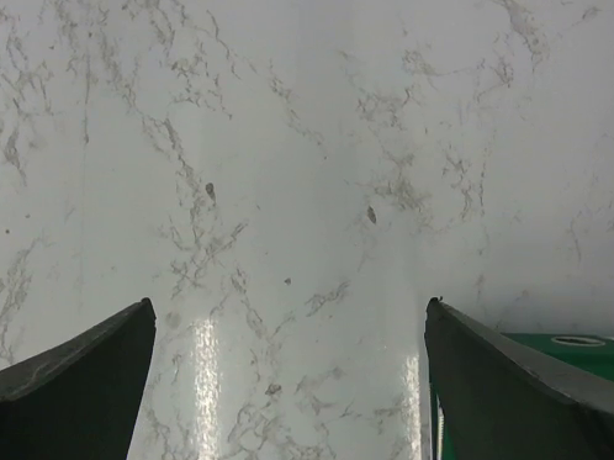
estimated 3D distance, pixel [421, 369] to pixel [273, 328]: 0.112 m
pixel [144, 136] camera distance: 0.399 m
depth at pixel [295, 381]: 0.356 m
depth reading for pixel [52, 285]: 0.393 m
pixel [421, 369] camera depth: 0.346 m
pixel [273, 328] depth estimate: 0.364 m
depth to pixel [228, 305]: 0.371 m
